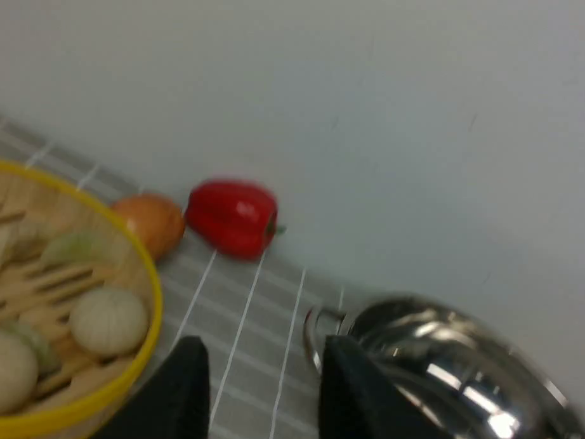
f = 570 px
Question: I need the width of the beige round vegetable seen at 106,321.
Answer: around 4.7 centimetres

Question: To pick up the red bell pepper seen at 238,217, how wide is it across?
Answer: around 8.5 centimetres

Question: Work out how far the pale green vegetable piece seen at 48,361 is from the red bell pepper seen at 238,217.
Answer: around 22.7 centimetres

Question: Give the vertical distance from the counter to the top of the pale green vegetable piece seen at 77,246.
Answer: around 4.9 centimetres

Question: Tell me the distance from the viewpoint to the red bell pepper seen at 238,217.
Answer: around 52.3 centimetres

